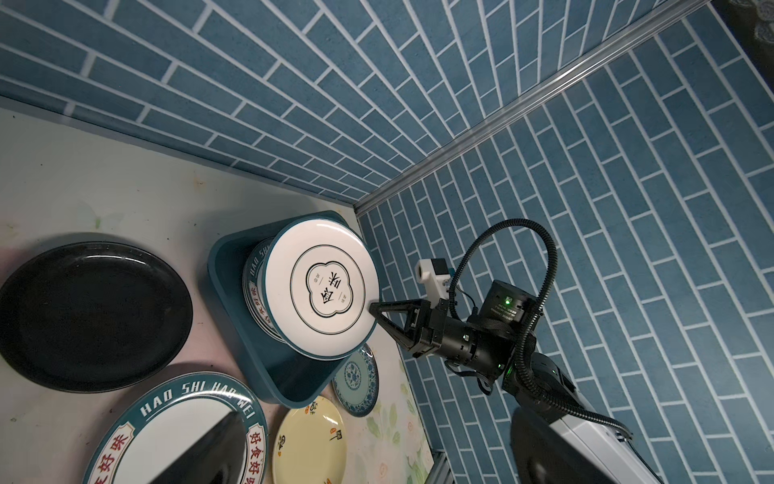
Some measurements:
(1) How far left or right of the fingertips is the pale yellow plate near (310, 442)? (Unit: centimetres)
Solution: About 10.4 cm to the left.
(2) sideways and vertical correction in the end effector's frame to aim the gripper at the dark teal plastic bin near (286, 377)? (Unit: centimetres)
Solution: It's 14.1 cm to the left and 25.8 cm down in the gripper's frame.
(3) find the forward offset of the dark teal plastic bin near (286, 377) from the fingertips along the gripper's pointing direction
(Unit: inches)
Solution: I'd say 10.0 in.
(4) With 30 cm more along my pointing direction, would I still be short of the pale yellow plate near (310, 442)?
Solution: no
